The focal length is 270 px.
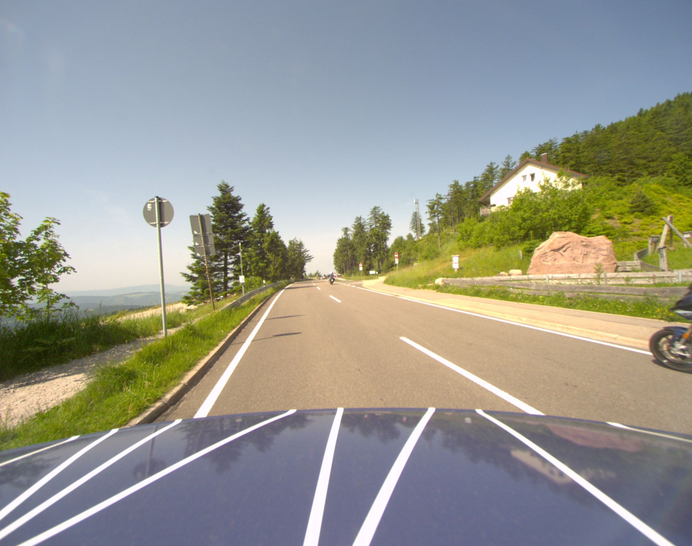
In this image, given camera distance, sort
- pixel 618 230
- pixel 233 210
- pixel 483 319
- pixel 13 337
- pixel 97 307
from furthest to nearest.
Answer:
pixel 233 210, pixel 618 230, pixel 483 319, pixel 97 307, pixel 13 337

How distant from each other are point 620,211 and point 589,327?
2827 cm

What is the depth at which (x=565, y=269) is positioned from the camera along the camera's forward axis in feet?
47.0

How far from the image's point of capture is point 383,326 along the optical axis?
8088mm

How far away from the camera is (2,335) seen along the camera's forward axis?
5082mm

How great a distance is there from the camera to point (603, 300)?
7634 millimetres

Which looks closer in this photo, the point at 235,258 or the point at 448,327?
the point at 448,327

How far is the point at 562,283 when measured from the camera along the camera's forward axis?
1160cm

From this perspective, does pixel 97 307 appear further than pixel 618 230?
No

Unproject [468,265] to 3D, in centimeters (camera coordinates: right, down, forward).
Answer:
(907, -56, 2039)

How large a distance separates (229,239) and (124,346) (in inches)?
795

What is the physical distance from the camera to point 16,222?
6.01m

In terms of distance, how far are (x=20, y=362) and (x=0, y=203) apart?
125 inches

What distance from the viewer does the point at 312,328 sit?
26.6 feet

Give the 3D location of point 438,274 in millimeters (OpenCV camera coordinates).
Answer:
(6877, 143, 20505)

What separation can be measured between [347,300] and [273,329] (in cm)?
731

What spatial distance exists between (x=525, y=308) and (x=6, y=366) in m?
13.3

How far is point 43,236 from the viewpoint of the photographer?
5.79 m

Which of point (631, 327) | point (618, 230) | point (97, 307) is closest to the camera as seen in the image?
point (631, 327)

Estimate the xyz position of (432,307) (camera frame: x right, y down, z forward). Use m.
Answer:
(3.64, 1.47, 11.56)

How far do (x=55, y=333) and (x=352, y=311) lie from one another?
8553 mm

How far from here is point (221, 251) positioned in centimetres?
2558

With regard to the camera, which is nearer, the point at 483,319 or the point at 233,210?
the point at 483,319
